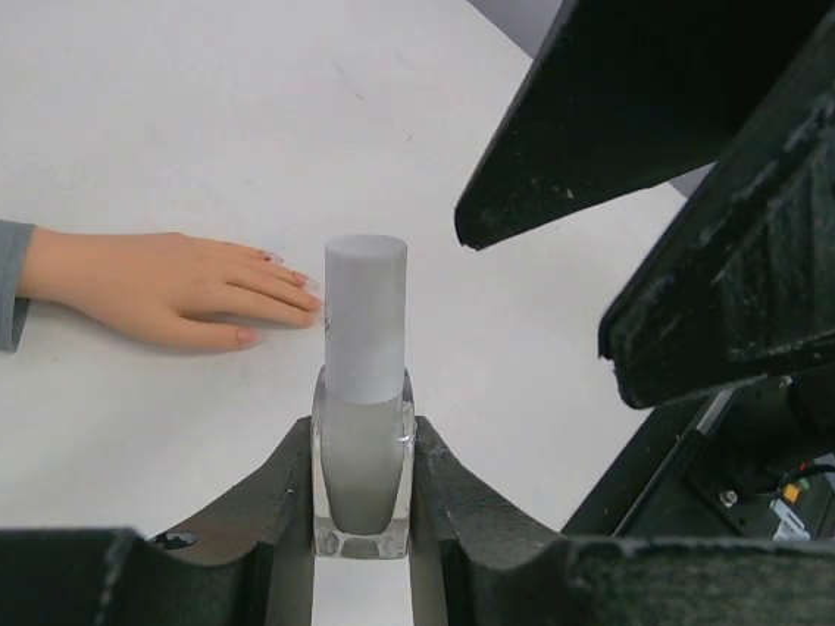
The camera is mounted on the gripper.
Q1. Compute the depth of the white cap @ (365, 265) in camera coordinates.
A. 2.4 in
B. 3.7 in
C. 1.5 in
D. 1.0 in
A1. B. 3.7 in

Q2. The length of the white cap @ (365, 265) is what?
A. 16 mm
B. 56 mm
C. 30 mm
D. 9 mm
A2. C. 30 mm

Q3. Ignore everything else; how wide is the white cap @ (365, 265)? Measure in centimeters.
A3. 1.3 cm

